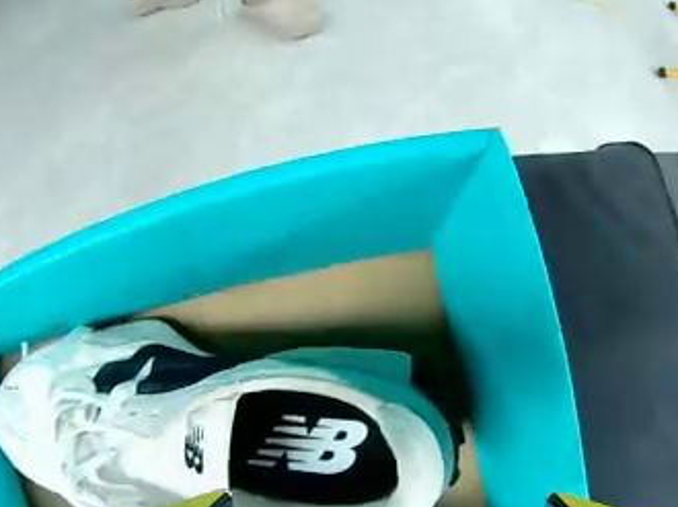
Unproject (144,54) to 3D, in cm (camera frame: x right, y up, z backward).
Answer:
(-65.0, 68.8, -123.2)

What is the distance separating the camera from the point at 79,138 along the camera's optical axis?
1180mm

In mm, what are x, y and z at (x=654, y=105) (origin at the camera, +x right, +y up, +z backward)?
(1016, 566, -1117)

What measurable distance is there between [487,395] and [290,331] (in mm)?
122

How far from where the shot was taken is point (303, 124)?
44.57 inches

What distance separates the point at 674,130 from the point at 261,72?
1324 mm

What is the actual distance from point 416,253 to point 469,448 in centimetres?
12.6

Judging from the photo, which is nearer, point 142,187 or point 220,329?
point 220,329

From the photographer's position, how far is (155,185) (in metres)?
1.121

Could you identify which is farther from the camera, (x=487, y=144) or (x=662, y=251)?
(x=662, y=251)

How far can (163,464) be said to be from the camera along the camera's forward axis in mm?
165

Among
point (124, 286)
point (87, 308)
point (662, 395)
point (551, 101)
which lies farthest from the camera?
point (551, 101)

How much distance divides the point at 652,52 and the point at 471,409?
5.438ft

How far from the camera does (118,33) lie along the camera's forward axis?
1.268 meters

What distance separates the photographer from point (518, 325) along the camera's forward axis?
146 mm

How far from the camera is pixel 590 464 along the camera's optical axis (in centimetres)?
23.4

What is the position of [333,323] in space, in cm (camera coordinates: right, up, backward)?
(-0.3, -4.2, -25.6)

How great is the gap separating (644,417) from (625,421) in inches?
0.70

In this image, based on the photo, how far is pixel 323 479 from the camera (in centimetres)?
18.9

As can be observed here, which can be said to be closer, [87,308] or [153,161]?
[87,308]

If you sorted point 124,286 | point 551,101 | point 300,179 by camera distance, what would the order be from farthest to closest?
point 551,101 → point 124,286 → point 300,179

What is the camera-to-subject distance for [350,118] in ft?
3.705

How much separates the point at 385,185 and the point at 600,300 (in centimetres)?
19.9
